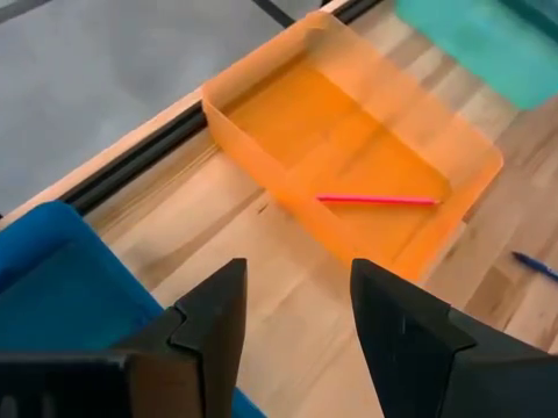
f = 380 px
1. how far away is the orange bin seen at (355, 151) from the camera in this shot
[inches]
17.1 in
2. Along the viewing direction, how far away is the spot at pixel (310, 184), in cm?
40.7 cm
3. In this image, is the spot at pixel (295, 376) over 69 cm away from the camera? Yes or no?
No
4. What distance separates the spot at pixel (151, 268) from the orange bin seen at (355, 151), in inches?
10.0 in
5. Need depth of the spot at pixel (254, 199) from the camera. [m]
0.388 m
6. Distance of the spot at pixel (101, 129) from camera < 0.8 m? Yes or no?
No
